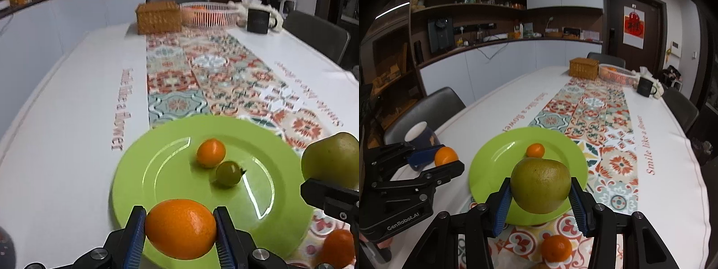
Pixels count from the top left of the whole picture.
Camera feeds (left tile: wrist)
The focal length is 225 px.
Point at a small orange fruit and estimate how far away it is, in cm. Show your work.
Pixel: (210, 153)
Edges: (202, 168), (218, 140)
Size in the image = √((218 − 202)² + (168 − 140)²) = 32 px
Actual size ≈ 3.7 cm
Distance = focal length × actual size ÷ size in the image = 225 × 3.7 ÷ 32 = 26.0 cm
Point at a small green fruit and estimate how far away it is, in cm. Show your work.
Pixel: (228, 174)
Edges: (216, 168), (239, 181)
Size in the image = √((239 − 216)² + (181 − 168)²) = 26 px
Actual size ≈ 2.8 cm
Distance = focal length × actual size ÷ size in the image = 225 × 2.8 ÷ 26 = 24.2 cm
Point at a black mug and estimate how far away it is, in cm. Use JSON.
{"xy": [259, 20], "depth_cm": 68.0}
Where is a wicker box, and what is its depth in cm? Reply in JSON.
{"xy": [159, 16], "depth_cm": 66.5}
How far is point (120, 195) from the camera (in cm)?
22.2
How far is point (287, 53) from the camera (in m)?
0.575
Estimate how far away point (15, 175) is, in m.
0.272
